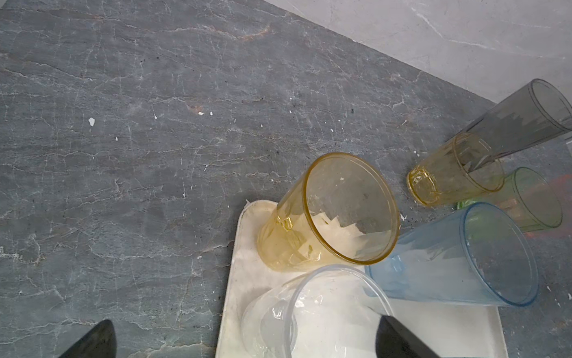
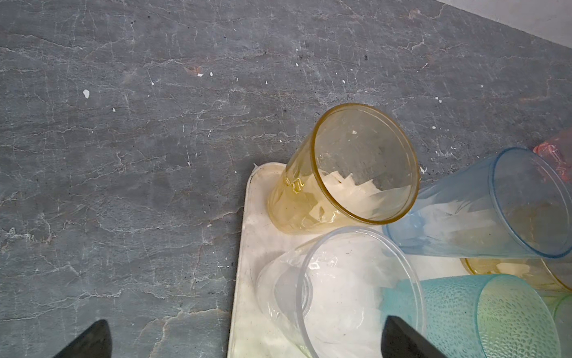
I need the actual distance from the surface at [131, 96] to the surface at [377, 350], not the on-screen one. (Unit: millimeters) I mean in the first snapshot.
About 355 millimetres
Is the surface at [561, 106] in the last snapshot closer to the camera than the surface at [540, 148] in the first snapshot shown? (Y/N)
Y
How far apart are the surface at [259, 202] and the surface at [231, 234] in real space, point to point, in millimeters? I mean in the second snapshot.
About 45 millimetres
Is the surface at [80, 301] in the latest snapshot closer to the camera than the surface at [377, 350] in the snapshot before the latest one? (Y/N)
N
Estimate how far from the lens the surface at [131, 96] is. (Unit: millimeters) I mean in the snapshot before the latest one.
About 325 millimetres
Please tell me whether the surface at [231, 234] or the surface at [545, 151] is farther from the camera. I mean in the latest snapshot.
The surface at [545, 151]
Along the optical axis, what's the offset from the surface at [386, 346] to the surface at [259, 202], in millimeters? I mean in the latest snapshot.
About 207 millimetres
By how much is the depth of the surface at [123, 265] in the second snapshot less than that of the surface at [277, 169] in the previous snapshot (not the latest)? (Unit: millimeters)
132 millimetres
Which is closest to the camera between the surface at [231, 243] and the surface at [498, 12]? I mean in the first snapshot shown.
The surface at [231, 243]
